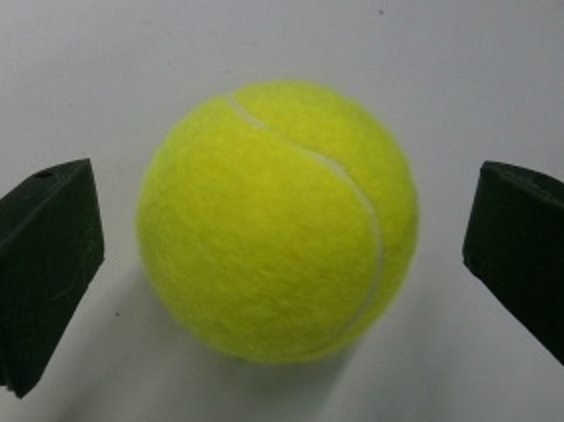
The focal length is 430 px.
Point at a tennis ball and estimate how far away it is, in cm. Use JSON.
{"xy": [279, 215], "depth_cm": 7.6}
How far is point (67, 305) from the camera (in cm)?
8.2
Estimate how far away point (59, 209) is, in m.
0.080
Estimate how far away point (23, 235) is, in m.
0.070
